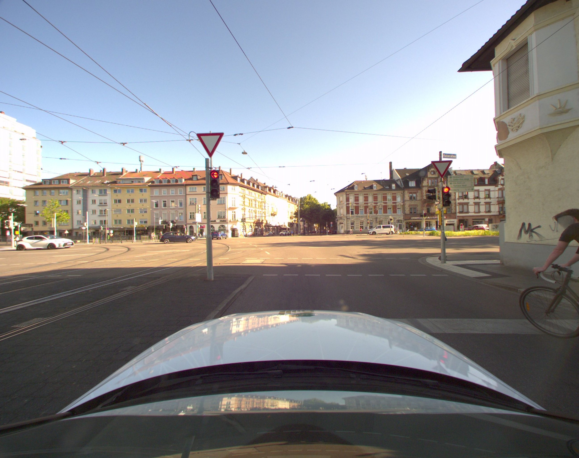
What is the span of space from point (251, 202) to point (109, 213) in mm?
37836

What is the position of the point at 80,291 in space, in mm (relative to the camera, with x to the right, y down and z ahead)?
(-5133, 1507, 5211)

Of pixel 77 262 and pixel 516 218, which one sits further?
pixel 77 262

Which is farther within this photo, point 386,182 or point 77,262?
point 386,182

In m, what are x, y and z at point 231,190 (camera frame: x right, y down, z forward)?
(-16.71, -10.01, 58.50)

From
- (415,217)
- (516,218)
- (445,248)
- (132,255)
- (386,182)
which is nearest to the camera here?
(516,218)

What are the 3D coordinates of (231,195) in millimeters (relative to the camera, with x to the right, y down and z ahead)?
(-16661, -8516, 58476)

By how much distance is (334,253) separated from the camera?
1287 cm

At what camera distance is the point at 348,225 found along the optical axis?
5746cm

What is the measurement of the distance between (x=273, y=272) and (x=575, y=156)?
8.91 m

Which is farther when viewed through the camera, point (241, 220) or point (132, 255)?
point (241, 220)

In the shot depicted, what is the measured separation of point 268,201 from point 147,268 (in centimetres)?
7073

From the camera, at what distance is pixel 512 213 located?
23.9 ft

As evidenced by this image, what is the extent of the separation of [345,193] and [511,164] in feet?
168

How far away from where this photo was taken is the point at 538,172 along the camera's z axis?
6490 millimetres

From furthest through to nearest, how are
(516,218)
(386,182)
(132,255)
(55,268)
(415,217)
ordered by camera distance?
(386,182) > (415,217) > (132,255) > (55,268) > (516,218)

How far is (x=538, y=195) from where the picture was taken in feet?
21.3

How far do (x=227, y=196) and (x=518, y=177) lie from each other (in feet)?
188

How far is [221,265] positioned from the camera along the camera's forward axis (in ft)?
29.3

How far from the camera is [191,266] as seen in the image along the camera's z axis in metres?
8.92

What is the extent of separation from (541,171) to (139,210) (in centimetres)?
7160

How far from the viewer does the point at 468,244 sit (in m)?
17.5

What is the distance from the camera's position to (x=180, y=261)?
10.2 meters
